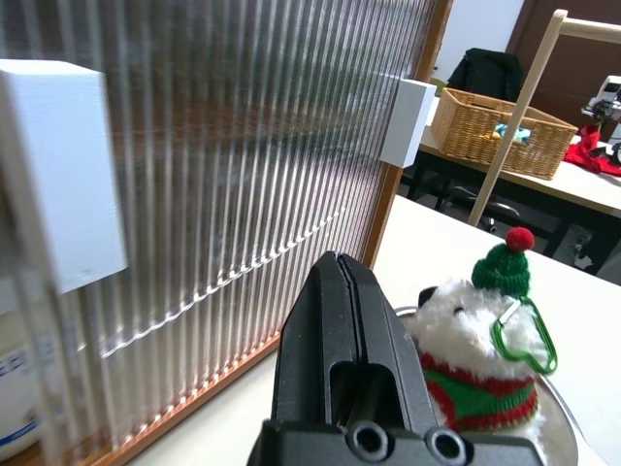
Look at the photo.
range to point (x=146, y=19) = 11.0 cm
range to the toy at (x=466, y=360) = 19.5 cm
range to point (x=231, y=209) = 17.5 cm
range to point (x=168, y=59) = 12.1 cm
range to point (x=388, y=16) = 20.9 cm
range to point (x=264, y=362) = 28.1 cm
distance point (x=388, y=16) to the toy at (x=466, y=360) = 19.0 cm
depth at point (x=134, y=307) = 15.3 cm
